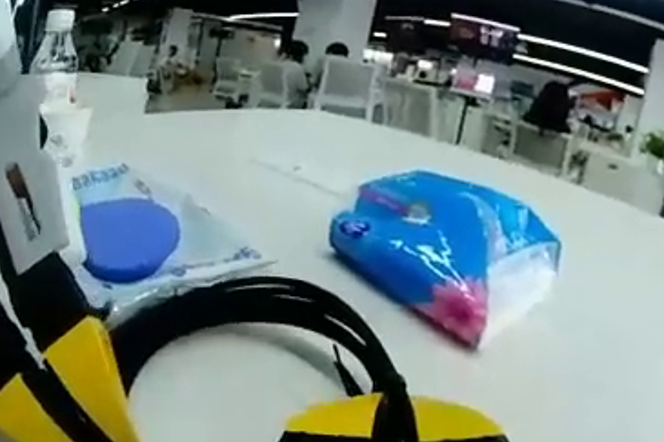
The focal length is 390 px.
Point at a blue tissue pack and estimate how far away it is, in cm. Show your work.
Position in the image: (448, 246)
Edges: (407, 305), (485, 186)
Size in pixels = sqrt((485 - 407)**2 + (305 - 186)**2) = 142 px
Physical size ~ 8.9 cm
Depth = focal length * physical size / size in pixels = 390 * 8.9 / 142 = 24.4 cm
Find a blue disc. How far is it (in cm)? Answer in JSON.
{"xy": [131, 233], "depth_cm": 21.1}
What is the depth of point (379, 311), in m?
0.228
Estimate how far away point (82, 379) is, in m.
0.083
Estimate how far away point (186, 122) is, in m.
0.671
